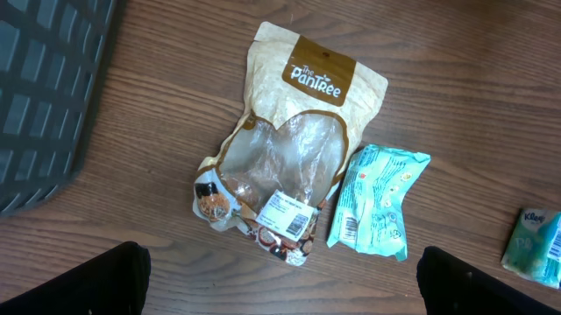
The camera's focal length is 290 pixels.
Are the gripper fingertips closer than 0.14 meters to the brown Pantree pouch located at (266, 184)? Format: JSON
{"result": false}
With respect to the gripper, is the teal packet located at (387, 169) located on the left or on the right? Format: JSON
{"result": "right"}
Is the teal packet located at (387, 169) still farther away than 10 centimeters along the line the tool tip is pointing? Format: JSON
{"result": true}
